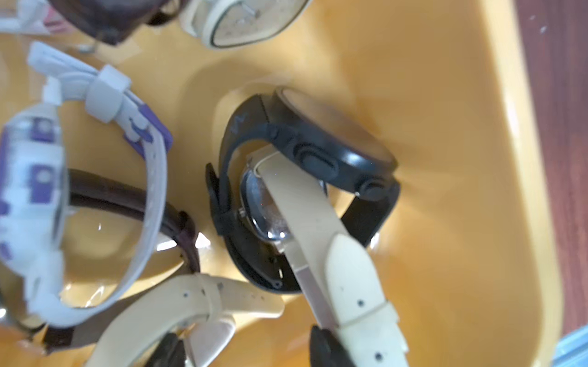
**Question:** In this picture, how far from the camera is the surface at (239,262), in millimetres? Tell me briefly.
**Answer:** The surface at (239,262) sits about 118 mm away.

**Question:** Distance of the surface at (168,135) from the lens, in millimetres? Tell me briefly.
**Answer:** Estimated at 100 mm.

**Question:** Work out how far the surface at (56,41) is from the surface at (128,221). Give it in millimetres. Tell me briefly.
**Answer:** They're about 65 mm apart.

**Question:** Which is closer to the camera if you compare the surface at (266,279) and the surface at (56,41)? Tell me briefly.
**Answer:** The surface at (56,41) is nearer.

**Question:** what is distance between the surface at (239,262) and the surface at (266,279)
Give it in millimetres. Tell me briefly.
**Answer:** My estimate is 13 mm.

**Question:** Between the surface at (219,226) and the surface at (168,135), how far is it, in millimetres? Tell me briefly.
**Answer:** Approximately 36 mm.

